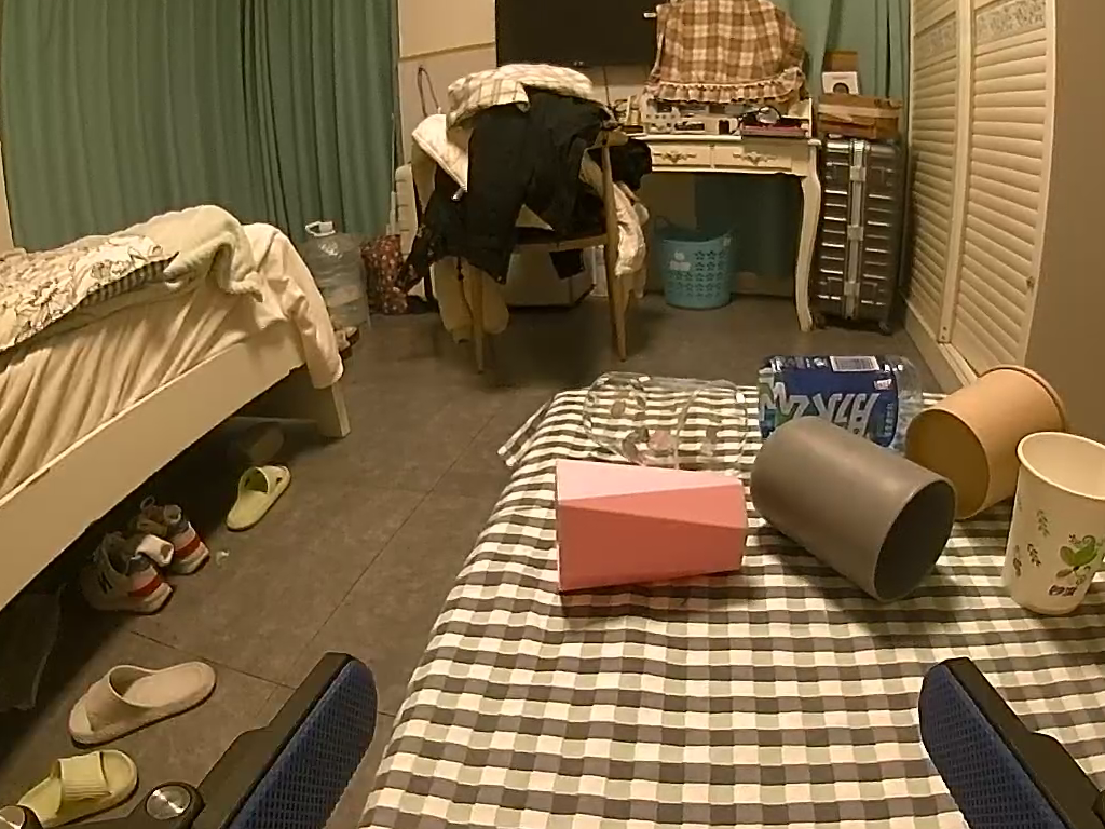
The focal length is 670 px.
Compared with the pink box near (630, 525), the grey cup near (853, 500) sits to the right in the photo.
The brown paper cup near (967, 437) is placed, relative to the pink box near (630, 525), to the right in this shot.
